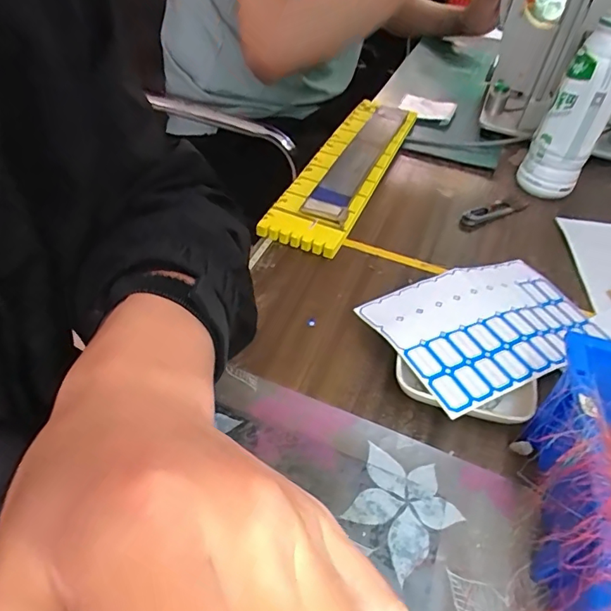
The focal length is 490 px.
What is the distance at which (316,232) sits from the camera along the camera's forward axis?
486mm

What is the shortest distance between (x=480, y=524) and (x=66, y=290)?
27.4 cm

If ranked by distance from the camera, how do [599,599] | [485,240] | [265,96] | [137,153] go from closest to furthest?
[599,599] → [137,153] → [485,240] → [265,96]

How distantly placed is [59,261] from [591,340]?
0.314 meters

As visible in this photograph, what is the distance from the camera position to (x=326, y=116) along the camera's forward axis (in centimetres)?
91.7

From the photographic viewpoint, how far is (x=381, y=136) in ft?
2.066

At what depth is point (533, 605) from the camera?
0.267 metres

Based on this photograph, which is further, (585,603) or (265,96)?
(265,96)

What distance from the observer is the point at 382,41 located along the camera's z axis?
1.089m

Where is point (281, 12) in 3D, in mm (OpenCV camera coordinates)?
(-28, -337, 570)

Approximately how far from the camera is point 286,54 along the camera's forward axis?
587mm

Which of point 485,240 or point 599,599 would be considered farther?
point 485,240

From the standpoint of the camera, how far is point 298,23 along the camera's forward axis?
0.567 meters

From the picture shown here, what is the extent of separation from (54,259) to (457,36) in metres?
1.016

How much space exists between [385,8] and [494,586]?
1.117 metres

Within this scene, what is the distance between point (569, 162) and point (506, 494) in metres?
0.419

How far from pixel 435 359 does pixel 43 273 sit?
0.258 m

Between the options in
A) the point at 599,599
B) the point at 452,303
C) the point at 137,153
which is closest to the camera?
the point at 599,599

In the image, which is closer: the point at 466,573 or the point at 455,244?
the point at 466,573

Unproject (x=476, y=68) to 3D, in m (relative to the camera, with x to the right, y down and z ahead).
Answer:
(0.320, -0.444, 0.927)

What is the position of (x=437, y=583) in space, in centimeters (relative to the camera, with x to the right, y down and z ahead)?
(7.3, 15.3, 27.2)

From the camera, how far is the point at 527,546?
0.952 ft

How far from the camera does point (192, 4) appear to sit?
79.9 centimetres
